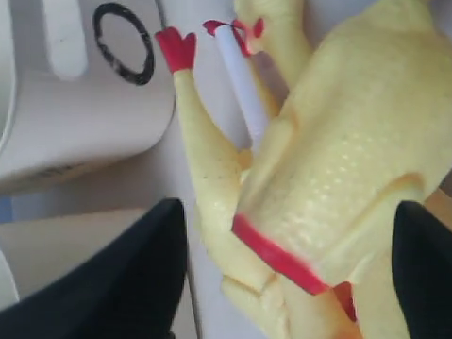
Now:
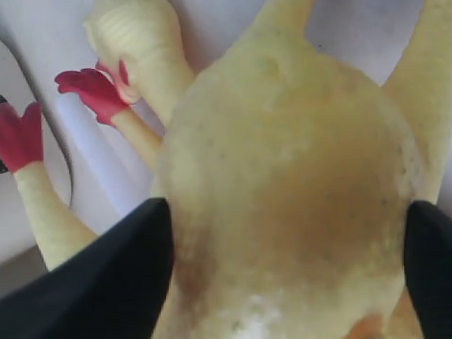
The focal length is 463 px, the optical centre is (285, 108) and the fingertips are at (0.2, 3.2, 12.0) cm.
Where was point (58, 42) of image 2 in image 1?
[198, 4]
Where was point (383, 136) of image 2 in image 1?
out of view
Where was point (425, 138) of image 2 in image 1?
out of view
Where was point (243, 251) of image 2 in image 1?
[358, 97]
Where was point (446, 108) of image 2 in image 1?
out of view
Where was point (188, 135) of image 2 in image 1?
[338, 41]
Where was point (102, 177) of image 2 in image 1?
[238, 86]
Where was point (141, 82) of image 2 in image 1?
[271, 36]
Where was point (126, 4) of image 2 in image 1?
out of view
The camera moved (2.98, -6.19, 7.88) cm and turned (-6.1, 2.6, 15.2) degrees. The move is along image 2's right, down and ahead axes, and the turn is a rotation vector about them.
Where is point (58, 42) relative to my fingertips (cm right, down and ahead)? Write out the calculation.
In image 1: (198, 4)
Lens distortion: small
With the camera's turn undone = (198, 4) rotated by (6.1, -2.6, -15.2) degrees = (142, -19)
Disparity in x = 142 - 58 = 84 px
Pixels from centre = 142 - 285 = -143 px
Depth = (focal length × move right - pixels from centre × move ahead) / disparity = (463 × 2.98 - (-143) × 7.88) / 84 = (1379.74 - (-1126.84)) / 84 = 2506.58 / 84 = 29.8 cm
Right of the camera ≈ -14.5 cm
Down from the camera ≈ -4.2 cm
From the fingertips = (right, down, depth) - fingertips = (-14.5, -4.2, 29.8) - (0.2, 3.2, 12.0) = (-14.7, -7.4, 17.8) cm
If I closed now, would that point be between the fingertips? no
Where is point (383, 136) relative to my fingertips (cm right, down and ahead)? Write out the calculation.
In image 1: out of view, so can't triangulate
Depth ≈ 11.3 cm
Right of the camera = (x - centre x) × depth / focal length = (383 - 285) × 11.3 / 463 = 2.4 cm
Down from the camera = (y - centre y) × depth / focal length = (136 - 108) × 11.3 / 463 = 0.7 cm
From the fingertips = (right, down, depth) - fingertips = (2.4, 0.7, 11.3) - (0.2, 3.2, 12.0) = (2.2, -2.5, -0.7) cm
If I closed now, would that point be between the fingertips? no
